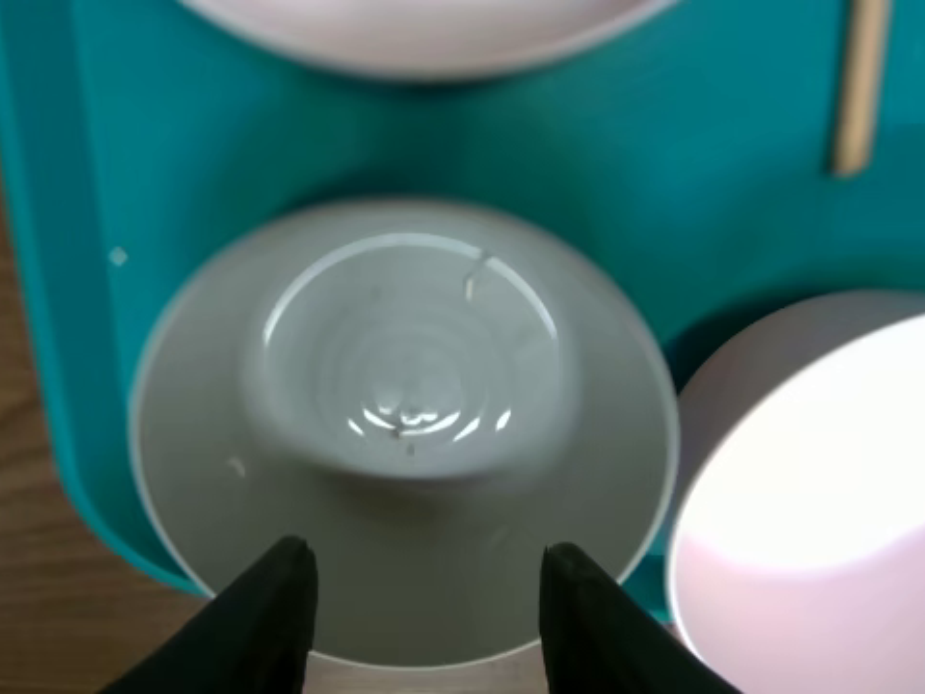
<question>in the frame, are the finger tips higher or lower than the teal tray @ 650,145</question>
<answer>lower</answer>
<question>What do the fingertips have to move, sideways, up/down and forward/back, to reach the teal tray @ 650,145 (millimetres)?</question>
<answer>right by 56, up by 49, forward by 95</answer>
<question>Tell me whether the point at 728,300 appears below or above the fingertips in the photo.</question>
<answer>above</answer>
